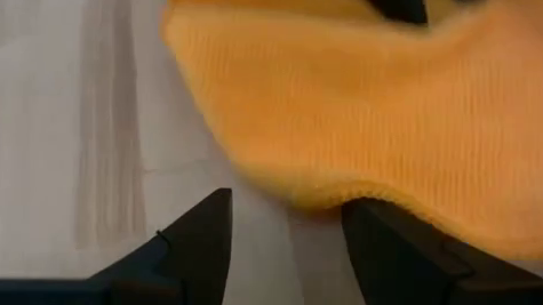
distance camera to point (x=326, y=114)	12.6 centimeters.
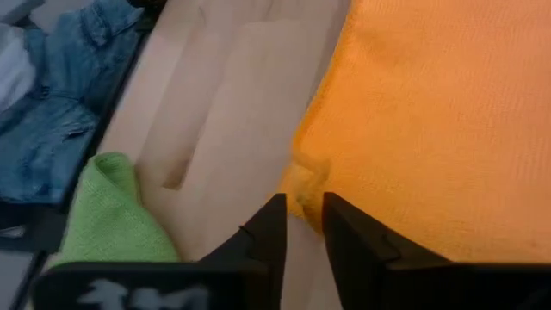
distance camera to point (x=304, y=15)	19.0 centimeters.
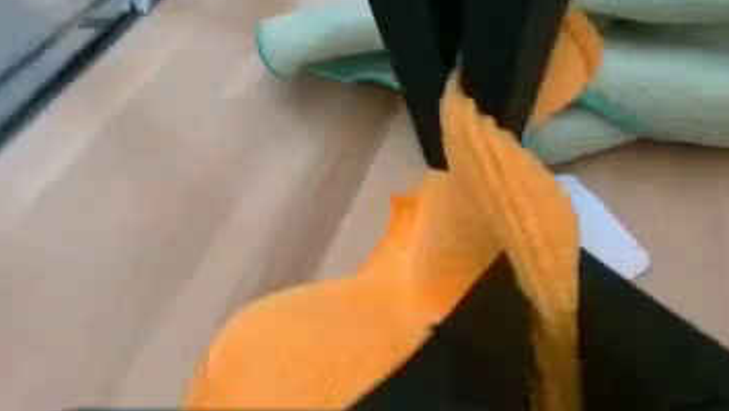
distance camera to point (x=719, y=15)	22.2 centimeters.
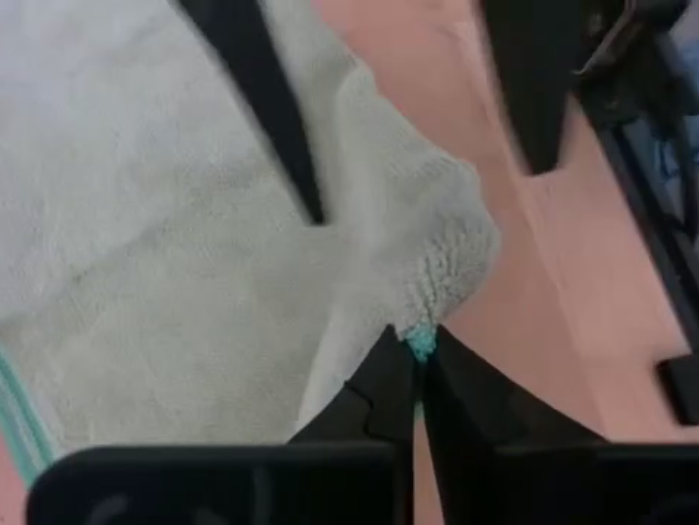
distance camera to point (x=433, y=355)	8.7 centimeters.
